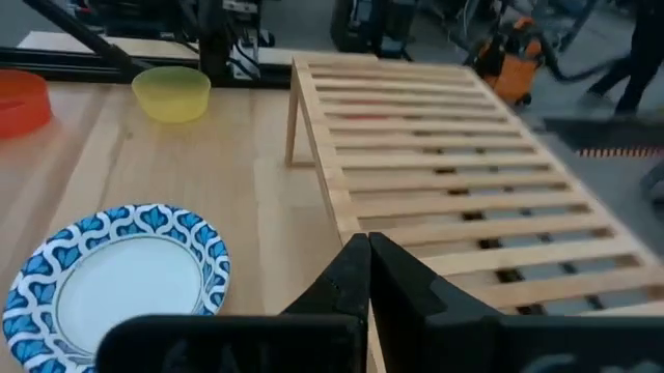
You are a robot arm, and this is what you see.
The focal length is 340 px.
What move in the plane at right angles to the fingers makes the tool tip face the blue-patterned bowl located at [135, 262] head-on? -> 22.0 centimeters to the left, 14.1 centimeters down
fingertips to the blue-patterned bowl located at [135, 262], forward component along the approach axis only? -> 20.6 centimeters
